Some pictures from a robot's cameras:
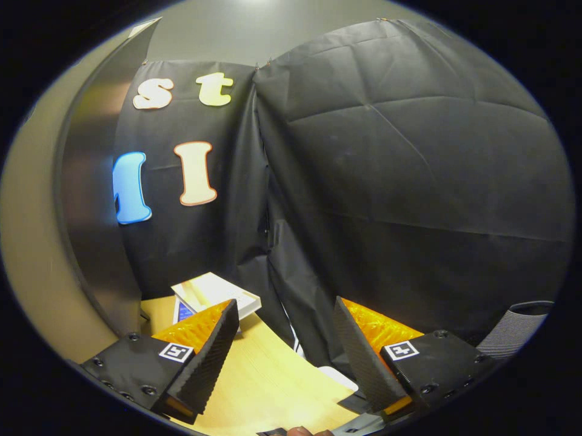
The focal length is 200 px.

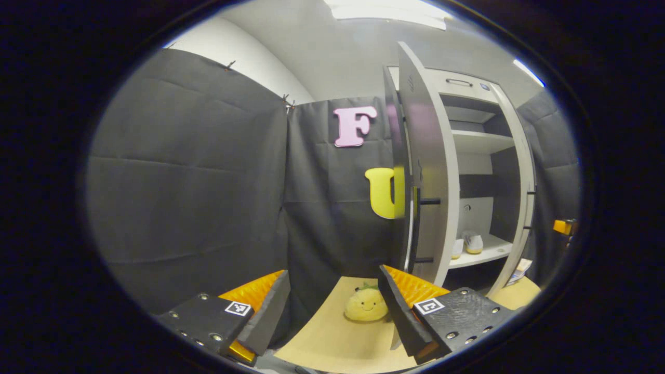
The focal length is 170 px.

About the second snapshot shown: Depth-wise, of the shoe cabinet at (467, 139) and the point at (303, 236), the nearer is the shoe cabinet at (467, 139).
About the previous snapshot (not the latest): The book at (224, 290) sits 54 cm from the camera.
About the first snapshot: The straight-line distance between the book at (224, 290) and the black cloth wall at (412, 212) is 60 cm.
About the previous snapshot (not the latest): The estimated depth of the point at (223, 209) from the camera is 88 cm.
